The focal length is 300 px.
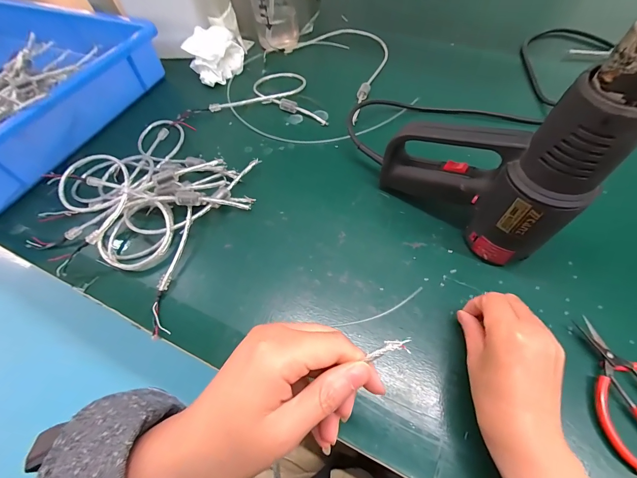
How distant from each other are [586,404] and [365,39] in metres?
0.596

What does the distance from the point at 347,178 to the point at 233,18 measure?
355mm

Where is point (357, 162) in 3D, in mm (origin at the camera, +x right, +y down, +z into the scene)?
(53, -102, 406)

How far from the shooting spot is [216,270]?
1.099 feet

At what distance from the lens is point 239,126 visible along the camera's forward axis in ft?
1.491

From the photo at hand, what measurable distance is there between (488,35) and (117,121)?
703 mm

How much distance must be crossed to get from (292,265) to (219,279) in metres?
0.080

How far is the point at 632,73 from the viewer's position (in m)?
0.167

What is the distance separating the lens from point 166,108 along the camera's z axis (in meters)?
0.503

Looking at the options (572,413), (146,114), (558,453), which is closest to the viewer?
(558,453)

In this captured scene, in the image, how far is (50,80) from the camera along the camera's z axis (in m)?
0.453

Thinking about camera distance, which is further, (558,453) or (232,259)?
(232,259)

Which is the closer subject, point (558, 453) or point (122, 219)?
point (558, 453)

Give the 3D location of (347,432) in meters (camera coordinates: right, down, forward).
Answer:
(0.026, 0.167, 0.260)

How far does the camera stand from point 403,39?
61.3 centimetres

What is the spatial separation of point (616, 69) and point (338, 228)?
0.250m

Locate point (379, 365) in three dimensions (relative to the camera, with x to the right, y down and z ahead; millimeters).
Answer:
(57, 118, 280)

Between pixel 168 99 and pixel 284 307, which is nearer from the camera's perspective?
pixel 284 307

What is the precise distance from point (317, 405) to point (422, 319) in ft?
0.579

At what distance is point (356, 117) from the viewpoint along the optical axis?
0.444 m

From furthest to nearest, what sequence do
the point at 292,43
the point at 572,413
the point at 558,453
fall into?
the point at 292,43
the point at 572,413
the point at 558,453

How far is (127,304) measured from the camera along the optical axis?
12.09 inches

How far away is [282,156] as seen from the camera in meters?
0.421
